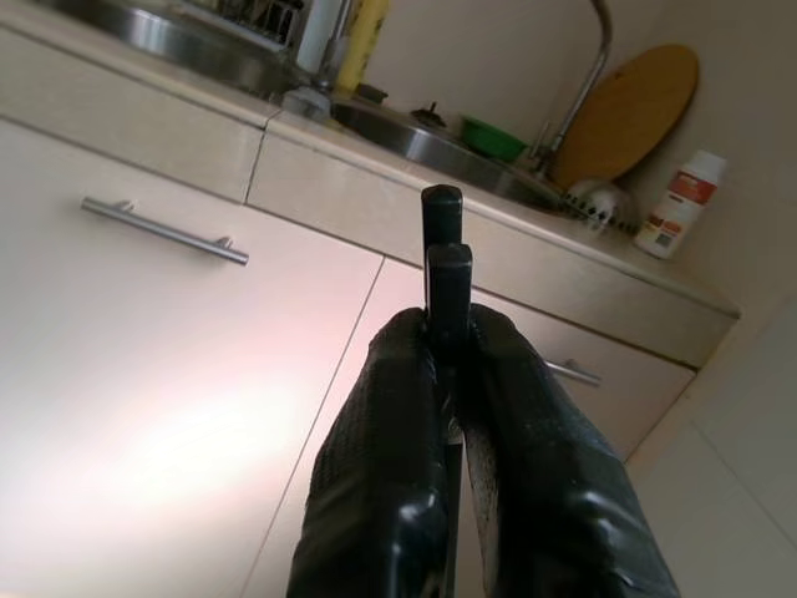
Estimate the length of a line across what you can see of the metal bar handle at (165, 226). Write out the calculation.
Physical span ≈ 14.8 cm
Edges: (84, 198), (248, 256)
Span in the image = √((248 − 84)² + (256 − 198)²) = 174 px
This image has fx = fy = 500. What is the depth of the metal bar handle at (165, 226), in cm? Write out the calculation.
Depth = focal length × physical span / span in the image = 500 × 14.8 / 174 = 42.5 cm
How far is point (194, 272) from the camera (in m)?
0.50
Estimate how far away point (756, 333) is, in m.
0.53
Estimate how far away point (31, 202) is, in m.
0.46
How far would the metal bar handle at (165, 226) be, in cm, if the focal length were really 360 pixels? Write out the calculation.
Depth = focal length × physical span / span in the image = 360 × 14.8 / 174 = 30.6 cm
